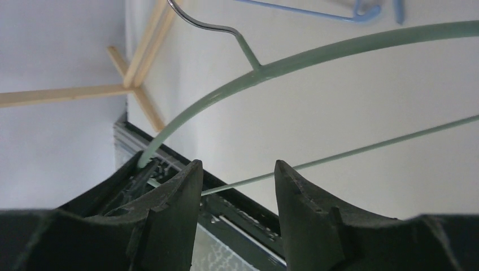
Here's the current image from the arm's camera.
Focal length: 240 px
Q: What is the separation between the fingertips and the curved metal hook located at [207, 26], in millimetres?
A: 361 mm
